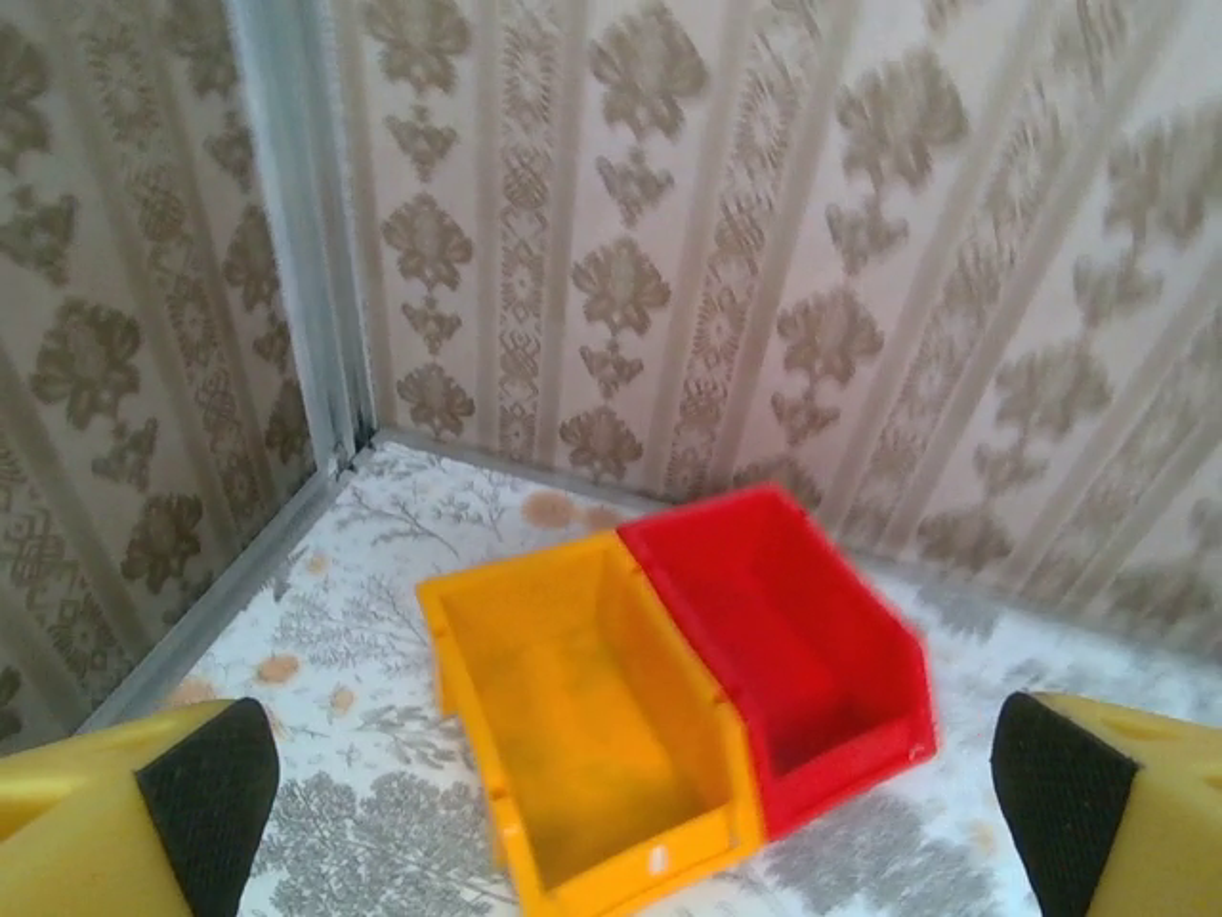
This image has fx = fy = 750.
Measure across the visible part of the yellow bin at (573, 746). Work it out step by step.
Actual size: about 11.7 cm
Opposite edges: (478, 765), (713, 680)
Apparent size = sqrt((713 - 478)^2 + (765 - 680)^2) = 250 px
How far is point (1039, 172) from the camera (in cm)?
39.5
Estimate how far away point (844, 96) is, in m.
0.40
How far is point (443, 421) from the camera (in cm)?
63.1
